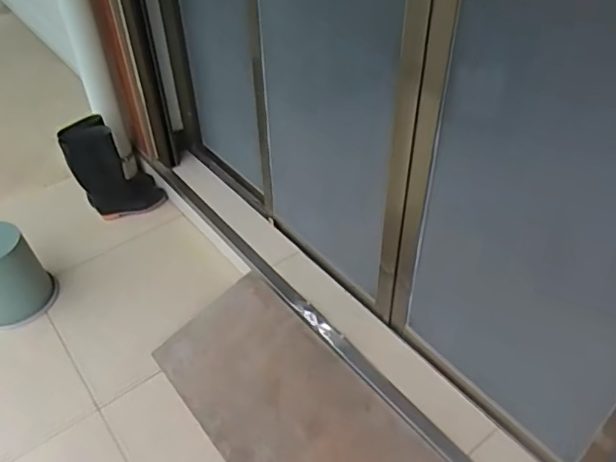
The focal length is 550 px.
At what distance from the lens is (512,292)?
1199 mm

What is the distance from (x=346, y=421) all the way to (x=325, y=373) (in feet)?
0.423

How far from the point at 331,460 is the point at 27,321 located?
0.984m

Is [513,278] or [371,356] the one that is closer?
[513,278]

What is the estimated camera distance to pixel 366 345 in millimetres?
1439

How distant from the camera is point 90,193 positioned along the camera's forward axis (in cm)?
175.7

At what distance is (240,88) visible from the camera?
1.711 meters

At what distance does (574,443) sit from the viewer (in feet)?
3.853

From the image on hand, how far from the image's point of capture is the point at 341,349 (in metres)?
1.446

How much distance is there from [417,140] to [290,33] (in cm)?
43.0

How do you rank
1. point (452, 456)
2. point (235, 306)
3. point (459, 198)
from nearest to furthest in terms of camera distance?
point (459, 198) → point (452, 456) → point (235, 306)

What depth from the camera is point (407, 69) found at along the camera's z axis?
3.220 ft

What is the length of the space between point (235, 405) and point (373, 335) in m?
0.411

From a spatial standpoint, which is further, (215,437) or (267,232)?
(267,232)

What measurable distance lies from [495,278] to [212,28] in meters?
1.031

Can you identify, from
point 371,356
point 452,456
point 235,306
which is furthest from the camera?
point 235,306

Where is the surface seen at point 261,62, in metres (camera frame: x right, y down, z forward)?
(-0.113, -0.408, 1.322)

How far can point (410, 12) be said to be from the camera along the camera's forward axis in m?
0.894

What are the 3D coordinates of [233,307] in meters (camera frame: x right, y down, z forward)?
(-0.219, 0.227, 1.607)

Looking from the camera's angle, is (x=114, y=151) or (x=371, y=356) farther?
(x=114, y=151)

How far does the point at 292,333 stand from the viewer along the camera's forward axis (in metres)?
1.496

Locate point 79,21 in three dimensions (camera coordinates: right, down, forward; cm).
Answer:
(-60.9, -55.9, 145.3)

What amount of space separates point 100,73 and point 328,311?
97.1 cm
